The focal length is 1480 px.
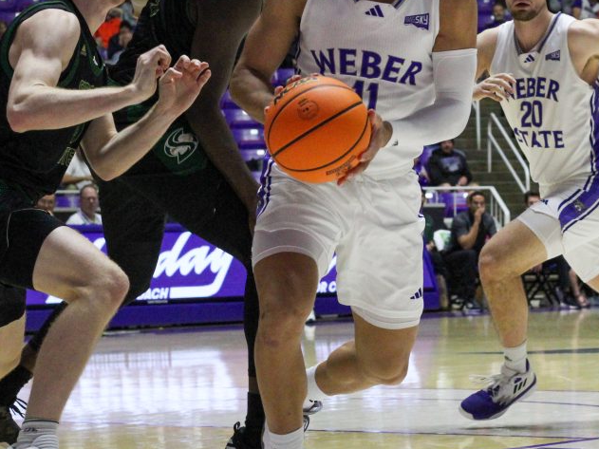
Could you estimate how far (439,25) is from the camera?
452 cm

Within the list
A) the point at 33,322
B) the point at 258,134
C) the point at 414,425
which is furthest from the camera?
the point at 258,134

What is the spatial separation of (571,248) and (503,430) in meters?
0.93

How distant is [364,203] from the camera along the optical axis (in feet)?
14.6

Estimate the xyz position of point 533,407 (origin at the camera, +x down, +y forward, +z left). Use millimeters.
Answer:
(855, 6892, -1090)

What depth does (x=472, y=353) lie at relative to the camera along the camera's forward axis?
33.5ft

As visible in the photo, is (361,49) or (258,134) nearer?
(361,49)

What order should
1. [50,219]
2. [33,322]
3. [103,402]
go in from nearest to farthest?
[50,219] < [103,402] < [33,322]

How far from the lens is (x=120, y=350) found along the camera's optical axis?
11363mm

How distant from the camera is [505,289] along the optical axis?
6.52m

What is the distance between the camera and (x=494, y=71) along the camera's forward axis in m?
6.99

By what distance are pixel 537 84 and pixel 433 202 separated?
10.6 metres

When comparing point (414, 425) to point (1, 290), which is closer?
point (1, 290)

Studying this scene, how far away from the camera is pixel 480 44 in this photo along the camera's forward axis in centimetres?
695

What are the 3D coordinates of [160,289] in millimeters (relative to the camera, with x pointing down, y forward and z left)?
(593, 13704, 1275)

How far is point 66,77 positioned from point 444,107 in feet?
3.75

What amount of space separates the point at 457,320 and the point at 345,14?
1025 cm

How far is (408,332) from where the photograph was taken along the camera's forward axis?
4646mm

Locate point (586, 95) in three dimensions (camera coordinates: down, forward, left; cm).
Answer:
(-59, 673, -132)

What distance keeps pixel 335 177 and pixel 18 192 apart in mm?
1021

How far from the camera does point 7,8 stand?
19980mm

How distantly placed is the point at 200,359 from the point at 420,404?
339 centimetres

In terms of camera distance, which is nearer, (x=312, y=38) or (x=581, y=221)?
(x=312, y=38)
